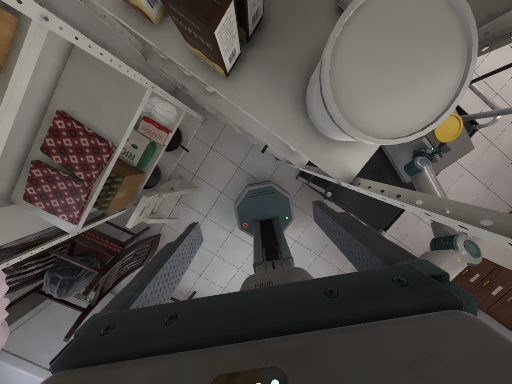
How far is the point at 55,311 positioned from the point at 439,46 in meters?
2.949

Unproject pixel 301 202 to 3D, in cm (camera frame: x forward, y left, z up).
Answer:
(193.4, -49.0, -11.3)

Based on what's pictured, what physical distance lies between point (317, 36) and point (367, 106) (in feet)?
0.756

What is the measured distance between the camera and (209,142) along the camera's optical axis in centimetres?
179.3

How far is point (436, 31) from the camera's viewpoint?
0.263m

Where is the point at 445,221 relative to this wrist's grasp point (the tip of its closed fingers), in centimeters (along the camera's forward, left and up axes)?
(0.8, -22.5, -0.2)

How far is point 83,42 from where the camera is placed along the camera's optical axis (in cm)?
51.0

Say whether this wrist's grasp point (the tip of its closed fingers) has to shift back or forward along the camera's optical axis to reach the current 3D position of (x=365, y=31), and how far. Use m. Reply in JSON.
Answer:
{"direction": "forward", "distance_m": 0.057}

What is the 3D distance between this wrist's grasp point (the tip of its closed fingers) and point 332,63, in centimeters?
26.3

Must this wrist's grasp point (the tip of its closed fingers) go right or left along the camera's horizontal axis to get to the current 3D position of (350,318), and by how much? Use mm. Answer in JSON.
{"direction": "right", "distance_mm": 27}

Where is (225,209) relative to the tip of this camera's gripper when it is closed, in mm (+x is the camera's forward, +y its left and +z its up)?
(1738, 331, -156)

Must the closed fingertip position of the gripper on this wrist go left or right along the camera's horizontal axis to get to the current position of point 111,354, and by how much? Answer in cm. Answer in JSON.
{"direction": "left", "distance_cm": 4.6}

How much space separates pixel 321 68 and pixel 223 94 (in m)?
0.223

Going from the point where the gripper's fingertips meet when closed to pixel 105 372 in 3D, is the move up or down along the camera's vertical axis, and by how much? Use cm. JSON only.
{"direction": "down", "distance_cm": 1.7}

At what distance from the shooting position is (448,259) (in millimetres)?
562

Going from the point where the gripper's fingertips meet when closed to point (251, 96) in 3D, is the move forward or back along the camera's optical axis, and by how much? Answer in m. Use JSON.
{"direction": "forward", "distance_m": 0.207}

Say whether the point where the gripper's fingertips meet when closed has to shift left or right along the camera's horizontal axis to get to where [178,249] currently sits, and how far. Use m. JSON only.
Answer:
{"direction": "left", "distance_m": 0.065}

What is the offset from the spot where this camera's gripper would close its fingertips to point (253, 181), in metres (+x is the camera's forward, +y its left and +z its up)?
(1.675, 0.027, 0.144)

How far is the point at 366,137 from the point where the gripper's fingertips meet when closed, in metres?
0.231

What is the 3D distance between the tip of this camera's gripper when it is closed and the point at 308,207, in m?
1.836
